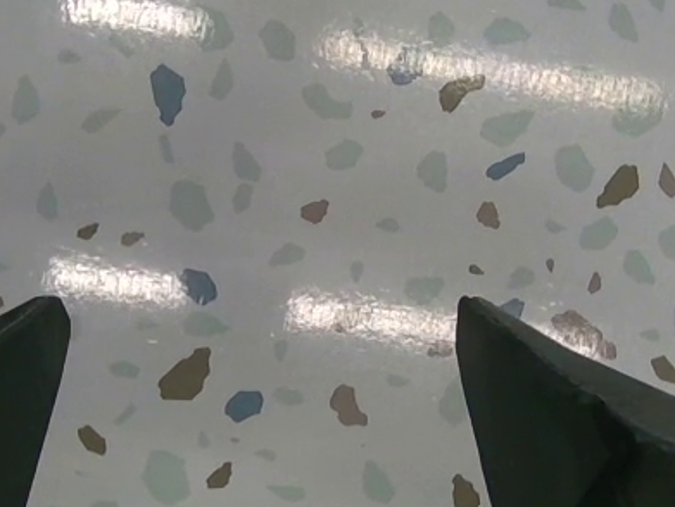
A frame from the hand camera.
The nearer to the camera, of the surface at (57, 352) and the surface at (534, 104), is the surface at (57, 352).
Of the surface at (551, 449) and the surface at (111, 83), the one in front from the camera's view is the surface at (551, 449).
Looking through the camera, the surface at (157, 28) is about 23.5 cm away.
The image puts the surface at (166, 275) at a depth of 25.4 cm.
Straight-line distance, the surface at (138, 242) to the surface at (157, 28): 8.0 cm.
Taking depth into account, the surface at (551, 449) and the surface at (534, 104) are 18.3 cm apart.
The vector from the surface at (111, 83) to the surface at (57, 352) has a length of 13.0 cm.
